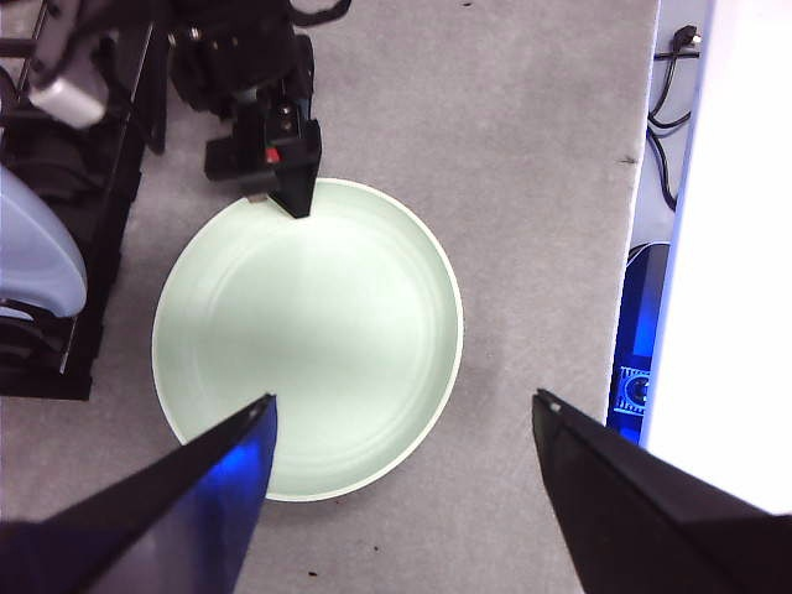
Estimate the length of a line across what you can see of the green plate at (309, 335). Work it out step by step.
Real span ≈ 19.9 cm
Opposite edges: (181, 253), (438, 415)
Apparent span = √((438 − 181)² + (415 − 253)²) = 304 px
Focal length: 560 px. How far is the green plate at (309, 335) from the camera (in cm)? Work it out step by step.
Depth = focal length × real span / apparent span = 560 × 19.9 / 304 = 36.7 cm
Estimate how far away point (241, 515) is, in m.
0.11
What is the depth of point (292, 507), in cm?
35.2
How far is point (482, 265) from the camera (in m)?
0.36
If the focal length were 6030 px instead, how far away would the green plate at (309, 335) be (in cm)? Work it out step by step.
Depth = focal length × real span / apparent span = 6030 × 19.9 / 304 = 394.7 cm
